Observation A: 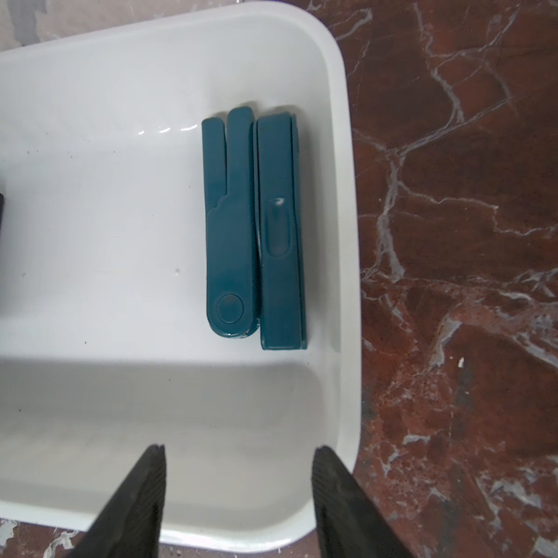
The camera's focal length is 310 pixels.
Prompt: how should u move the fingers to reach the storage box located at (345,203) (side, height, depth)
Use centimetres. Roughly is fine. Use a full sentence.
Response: The move that takes the tool tip to the storage box located at (345,203), in its own frame, is 5 centimetres to the right, 5 centimetres up and 8 centimetres forward.

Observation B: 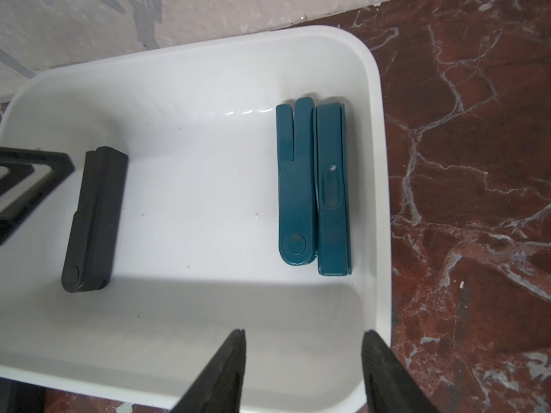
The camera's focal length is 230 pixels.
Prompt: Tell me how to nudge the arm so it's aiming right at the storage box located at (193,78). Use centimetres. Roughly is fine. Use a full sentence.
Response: In its own frame, the gripper should go toward the storage box located at (193,78) by 10 centimetres to the left and 9 centimetres up.

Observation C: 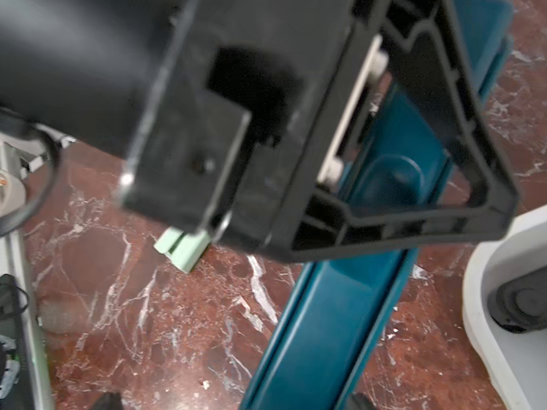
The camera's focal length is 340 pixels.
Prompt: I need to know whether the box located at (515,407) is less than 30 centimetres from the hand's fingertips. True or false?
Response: True

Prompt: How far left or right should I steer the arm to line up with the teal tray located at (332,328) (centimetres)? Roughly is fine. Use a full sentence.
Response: Lining my fingers up with the teal tray located at (332,328) takes a sideways move of 3 centimetres to the right.

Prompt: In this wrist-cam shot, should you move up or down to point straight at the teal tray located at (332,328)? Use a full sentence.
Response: In this camera frame, the fingers aim at the teal tray located at (332,328) once they move up.

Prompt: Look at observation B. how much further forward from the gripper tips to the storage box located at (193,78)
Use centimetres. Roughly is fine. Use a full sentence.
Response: Along the tool axis, the storage box located at (193,78) sits beyond the tool tip by 18 centimetres.

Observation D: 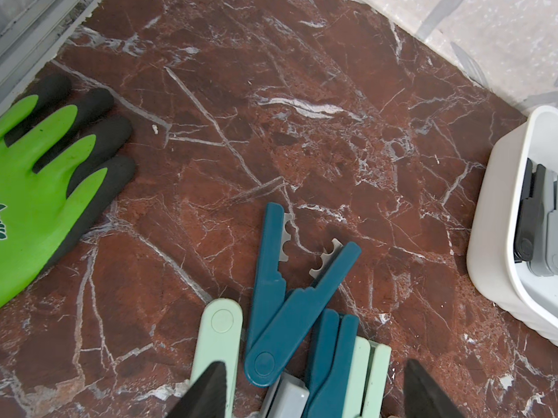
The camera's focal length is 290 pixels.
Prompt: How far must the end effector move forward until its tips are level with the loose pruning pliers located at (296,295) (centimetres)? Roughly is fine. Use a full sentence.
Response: The forward distance from the fingertips along the approach axis to the loose pruning pliers located at (296,295) is 13 centimetres.

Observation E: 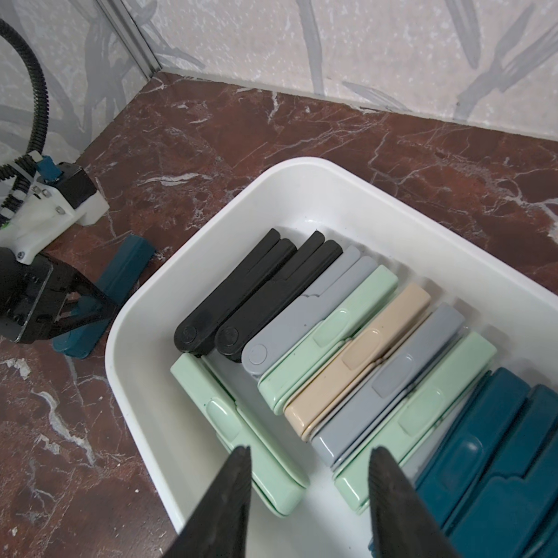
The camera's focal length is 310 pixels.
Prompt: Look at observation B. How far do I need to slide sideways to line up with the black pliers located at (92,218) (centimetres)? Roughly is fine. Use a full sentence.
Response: The left/right gap between the gripper fingers and the black pliers located at (92,218) measures 21 centimetres to the left.

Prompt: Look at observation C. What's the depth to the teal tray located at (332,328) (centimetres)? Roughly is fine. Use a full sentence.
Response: The camera sees the teal tray located at (332,328) at a depth of 10 centimetres.

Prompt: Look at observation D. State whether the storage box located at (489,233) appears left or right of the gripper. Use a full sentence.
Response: The storage box located at (489,233) is positioned to the gripper's right.

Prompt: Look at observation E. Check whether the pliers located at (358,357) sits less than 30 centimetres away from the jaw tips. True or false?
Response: True

